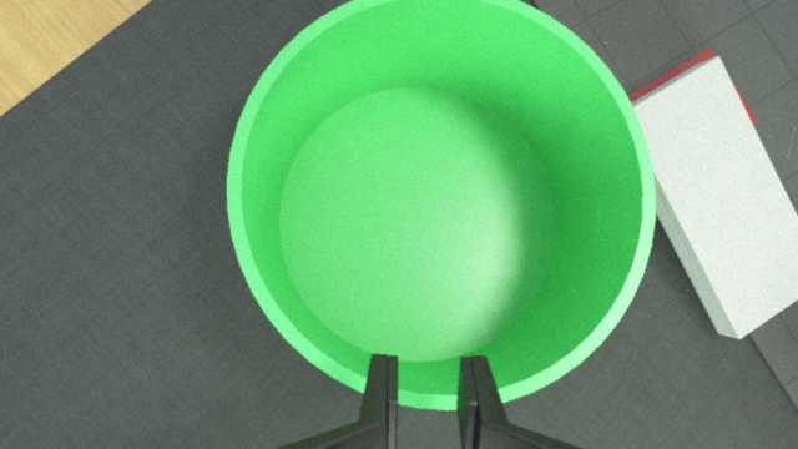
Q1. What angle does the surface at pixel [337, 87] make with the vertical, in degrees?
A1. 5°

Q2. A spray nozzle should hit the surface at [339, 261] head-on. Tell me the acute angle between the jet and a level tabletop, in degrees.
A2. 90°

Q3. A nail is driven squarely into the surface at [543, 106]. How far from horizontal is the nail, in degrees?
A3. 4°

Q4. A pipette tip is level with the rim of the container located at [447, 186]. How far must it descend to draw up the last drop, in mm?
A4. 69 millimetres

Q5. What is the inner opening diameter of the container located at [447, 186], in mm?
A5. 124 millimetres

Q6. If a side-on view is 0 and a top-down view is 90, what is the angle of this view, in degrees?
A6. 80°

